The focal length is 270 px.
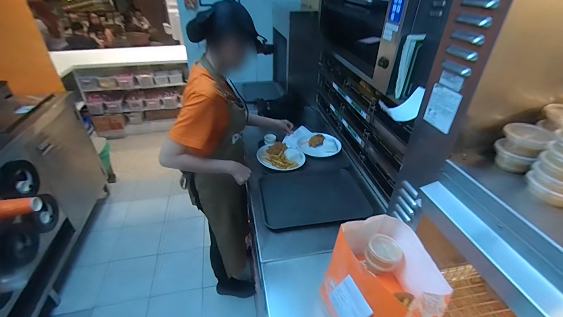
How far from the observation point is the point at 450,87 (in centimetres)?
49.5

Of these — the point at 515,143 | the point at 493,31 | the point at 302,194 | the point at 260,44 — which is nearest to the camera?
the point at 493,31

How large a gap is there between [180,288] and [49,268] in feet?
2.114

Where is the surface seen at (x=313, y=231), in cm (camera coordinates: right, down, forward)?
(11.2, 25.4, 95.7)

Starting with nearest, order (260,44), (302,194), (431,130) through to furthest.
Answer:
(431,130), (260,44), (302,194)

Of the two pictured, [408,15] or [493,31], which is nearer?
[493,31]

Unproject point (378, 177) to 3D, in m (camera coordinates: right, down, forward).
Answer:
(0.384, 0.074, 1.084)

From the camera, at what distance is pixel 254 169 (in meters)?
1.193

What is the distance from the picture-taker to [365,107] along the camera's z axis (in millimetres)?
1105

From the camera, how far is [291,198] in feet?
3.628

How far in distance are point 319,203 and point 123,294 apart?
126.3 centimetres

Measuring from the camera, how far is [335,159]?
1.260 metres

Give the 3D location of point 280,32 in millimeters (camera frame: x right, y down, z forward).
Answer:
(-9, -943, 2045)

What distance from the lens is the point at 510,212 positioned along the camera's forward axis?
423mm

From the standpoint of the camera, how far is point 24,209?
3.729ft

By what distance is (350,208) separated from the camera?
3.450ft

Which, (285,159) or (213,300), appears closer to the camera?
(285,159)

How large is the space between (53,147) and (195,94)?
114.9 cm

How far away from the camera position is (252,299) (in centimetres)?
150.9

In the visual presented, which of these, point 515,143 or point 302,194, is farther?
point 302,194

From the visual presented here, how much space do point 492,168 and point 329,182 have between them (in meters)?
0.664

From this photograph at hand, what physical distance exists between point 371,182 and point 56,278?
163.7cm

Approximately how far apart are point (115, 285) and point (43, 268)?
35.9 centimetres
